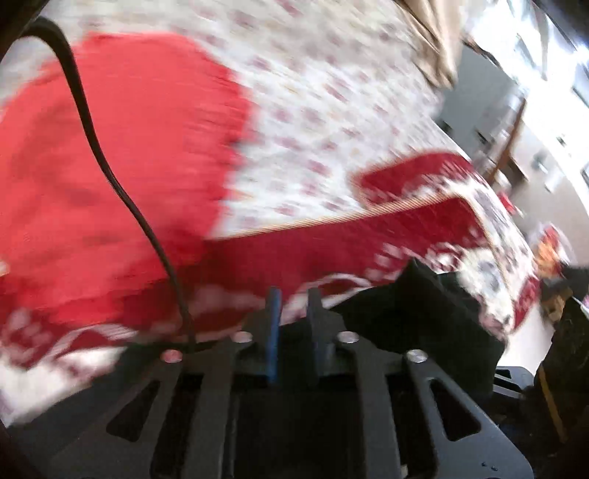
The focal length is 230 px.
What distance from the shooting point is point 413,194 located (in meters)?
0.442

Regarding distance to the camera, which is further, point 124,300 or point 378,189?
point 378,189

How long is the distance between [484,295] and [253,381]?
0.468 m

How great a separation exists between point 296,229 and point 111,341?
268 millimetres

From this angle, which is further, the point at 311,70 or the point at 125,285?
the point at 311,70

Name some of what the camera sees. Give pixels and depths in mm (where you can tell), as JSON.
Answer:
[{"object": "pants", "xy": [416, 316]}, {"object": "red-and-white patterned bedspread", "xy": [331, 111], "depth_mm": 383}]

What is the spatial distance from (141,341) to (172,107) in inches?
8.93

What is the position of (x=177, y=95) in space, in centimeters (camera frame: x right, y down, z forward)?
(-11.7, -14.9, 17.4)

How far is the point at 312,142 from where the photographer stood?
0.381 metres

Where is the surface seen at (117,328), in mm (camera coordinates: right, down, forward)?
(-167, 82, 158)

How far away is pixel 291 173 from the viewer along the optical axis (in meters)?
0.388

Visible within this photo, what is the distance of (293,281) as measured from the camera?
25.6cm

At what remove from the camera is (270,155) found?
349 mm

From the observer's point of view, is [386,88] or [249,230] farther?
[386,88]

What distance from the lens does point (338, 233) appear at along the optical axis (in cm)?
33.0

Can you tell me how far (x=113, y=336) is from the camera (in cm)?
15.0

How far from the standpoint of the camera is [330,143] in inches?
15.80

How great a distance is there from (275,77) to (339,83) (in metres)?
0.151
